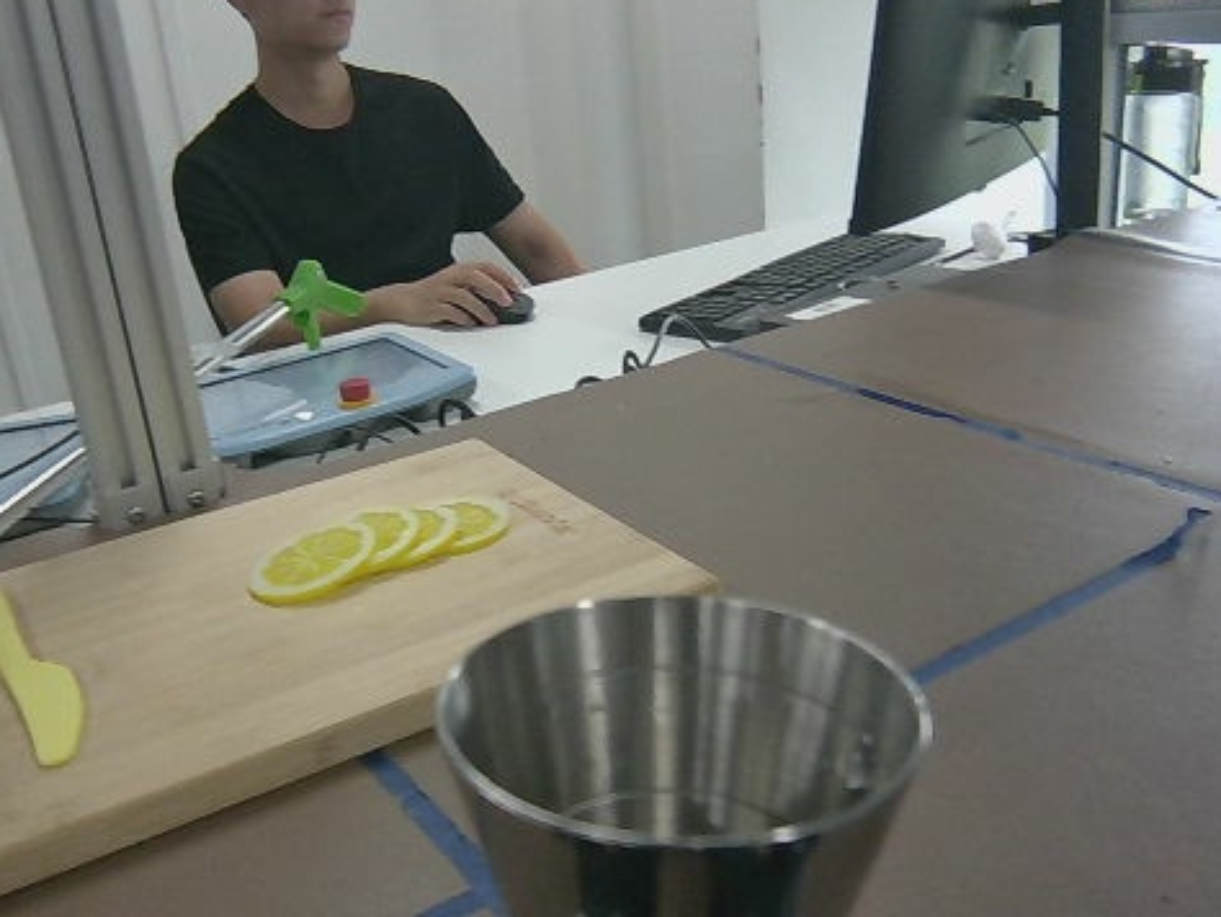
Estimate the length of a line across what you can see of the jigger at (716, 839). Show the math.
True size ≈ 3.8 cm
Opposite edges: (480, 839), (879, 839)
Size in pixels = 879 - 480 = 399 px
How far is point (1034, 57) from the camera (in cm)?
118.6
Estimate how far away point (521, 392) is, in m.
1.157
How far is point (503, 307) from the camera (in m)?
1.409
